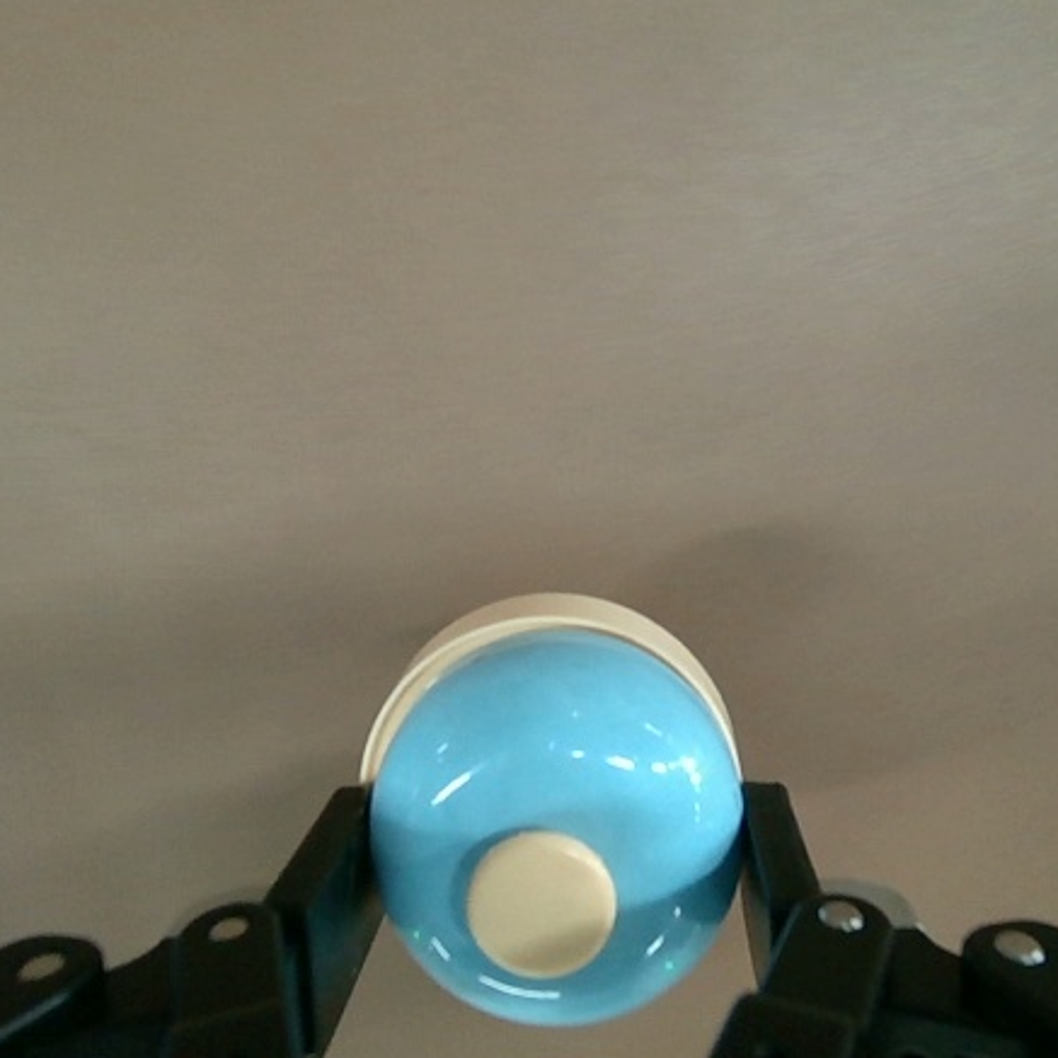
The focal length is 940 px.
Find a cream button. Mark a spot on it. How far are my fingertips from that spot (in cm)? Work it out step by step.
Where the fingertips would meet: pixel (559, 826), depth ≈ 16.4 cm
Cream button: pixel (543, 904), depth ≈ 11.7 cm
Forward = object depth - fingertip depth = 11.7 - 16.4 = -4.7 cm
Right of the fingertips ≈ 0.1 cm
Down from the fingertips ≈ -0.7 cm
Total distance = √(forward² + right² + down²) = √((-4.7)² + 0.1² + (-0.7)²) = 4.8 cm
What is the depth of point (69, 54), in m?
0.209
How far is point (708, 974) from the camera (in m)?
0.226
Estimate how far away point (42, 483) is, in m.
0.218
